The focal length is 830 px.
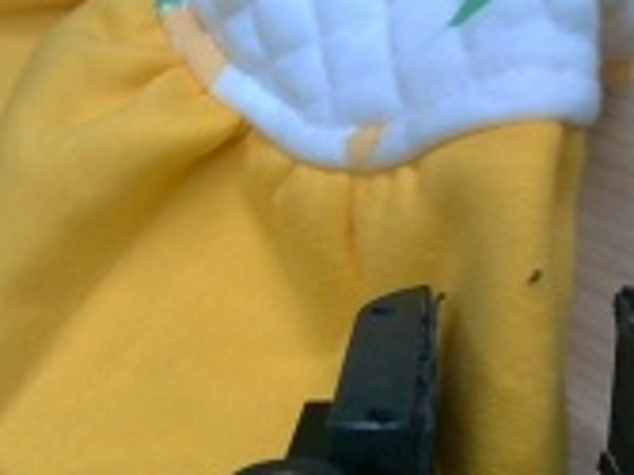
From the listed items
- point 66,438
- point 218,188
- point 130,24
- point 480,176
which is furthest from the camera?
point 130,24

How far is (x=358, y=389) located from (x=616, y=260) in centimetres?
7.6

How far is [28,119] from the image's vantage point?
166 mm

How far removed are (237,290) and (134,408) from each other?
2.6 centimetres

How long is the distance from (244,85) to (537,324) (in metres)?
0.086

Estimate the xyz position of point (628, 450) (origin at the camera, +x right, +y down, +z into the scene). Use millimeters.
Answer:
(36, 24, 89)

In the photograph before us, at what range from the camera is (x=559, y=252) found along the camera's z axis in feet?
0.321

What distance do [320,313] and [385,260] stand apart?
18mm

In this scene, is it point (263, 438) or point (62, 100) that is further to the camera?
point (62, 100)

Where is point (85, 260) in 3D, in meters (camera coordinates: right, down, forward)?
(-0.039, 0.004, 0.149)

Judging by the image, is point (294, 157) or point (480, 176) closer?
point (480, 176)

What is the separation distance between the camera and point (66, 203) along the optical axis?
14.9 centimetres

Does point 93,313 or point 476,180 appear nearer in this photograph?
point 476,180

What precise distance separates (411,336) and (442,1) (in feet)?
0.208

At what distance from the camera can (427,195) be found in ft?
0.392

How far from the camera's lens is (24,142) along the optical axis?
0.529 ft

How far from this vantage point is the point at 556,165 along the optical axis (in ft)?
0.342

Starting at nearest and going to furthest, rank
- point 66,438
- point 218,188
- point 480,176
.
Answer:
point 480,176, point 66,438, point 218,188

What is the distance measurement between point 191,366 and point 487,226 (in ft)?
0.192

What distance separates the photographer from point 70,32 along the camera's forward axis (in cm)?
18.0

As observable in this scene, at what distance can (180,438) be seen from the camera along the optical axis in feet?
0.415

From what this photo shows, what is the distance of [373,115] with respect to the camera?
0.133m

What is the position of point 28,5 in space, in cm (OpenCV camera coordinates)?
(-6.2, -5.0, 19.7)
